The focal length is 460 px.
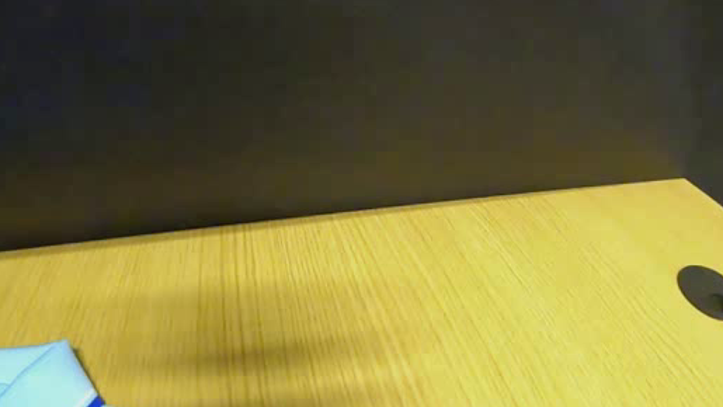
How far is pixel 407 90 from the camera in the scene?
0.716 feet

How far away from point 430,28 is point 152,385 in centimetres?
22.0

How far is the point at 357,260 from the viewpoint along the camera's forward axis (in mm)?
231

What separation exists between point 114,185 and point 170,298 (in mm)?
76

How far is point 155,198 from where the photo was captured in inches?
8.86

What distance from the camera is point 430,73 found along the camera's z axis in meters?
0.215

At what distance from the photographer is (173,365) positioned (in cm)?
16.8

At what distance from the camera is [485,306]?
208mm

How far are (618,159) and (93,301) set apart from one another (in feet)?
1.172

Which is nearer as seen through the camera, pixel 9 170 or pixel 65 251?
pixel 9 170

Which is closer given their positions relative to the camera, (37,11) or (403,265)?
(37,11)

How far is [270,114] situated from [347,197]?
0.076 metres

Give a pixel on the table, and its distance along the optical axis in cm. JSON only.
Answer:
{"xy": [489, 343], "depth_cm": 18.9}

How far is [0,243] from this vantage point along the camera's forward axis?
21.4 centimetres

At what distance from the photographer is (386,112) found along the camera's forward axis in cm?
22.5

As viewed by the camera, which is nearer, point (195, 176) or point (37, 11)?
point (37, 11)

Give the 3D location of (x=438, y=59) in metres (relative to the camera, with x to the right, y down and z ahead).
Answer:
(0.041, -0.080, 0.211)

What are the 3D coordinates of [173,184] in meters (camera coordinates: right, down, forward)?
(-0.098, -0.013, 0.222)
